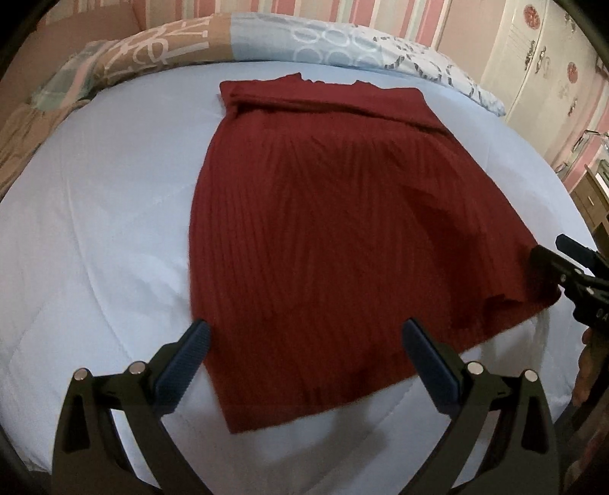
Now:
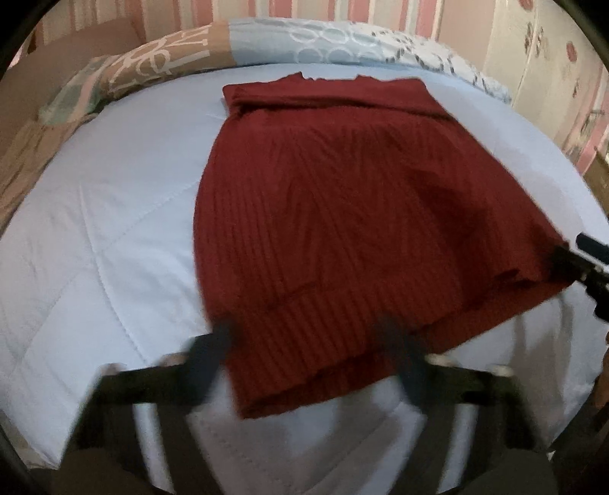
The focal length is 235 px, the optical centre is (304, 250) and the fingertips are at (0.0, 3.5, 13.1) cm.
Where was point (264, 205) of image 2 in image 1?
[261, 214]
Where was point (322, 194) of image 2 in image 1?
[319, 206]
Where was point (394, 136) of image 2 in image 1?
[393, 150]
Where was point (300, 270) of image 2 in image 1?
[295, 283]
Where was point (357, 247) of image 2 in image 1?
[352, 263]
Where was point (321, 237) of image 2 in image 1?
[317, 251]
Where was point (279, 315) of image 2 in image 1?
[274, 330]
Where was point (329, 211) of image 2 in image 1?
[326, 224]
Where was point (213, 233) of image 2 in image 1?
[208, 242]
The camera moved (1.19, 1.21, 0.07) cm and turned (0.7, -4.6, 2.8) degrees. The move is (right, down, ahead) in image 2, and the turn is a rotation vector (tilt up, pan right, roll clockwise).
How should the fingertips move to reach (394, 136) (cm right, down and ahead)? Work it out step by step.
Same point in image 1: (393, 150)
Lens distortion: too large to triangulate
Depth by eye ≈ 21.6 cm
Right of the camera ≈ 9.6 cm
Down from the camera ≈ -12.1 cm
From the fingertips = (right, down, depth) - fingertips = (9.6, -12.1, 21.6) - (0.0, 3.5, 13.1) = (9.6, -15.6, 8.5) cm
Between the fingers? no
